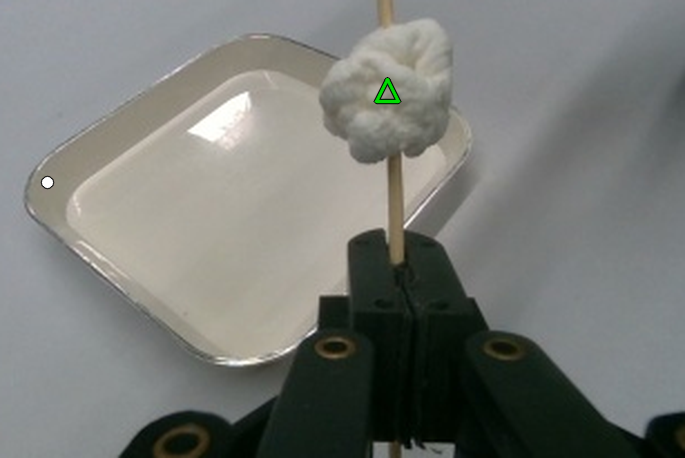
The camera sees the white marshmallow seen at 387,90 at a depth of 8.8 cm.
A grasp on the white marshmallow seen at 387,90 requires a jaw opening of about 2.5 cm.
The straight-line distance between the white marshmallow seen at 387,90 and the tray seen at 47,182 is 17.8 cm.
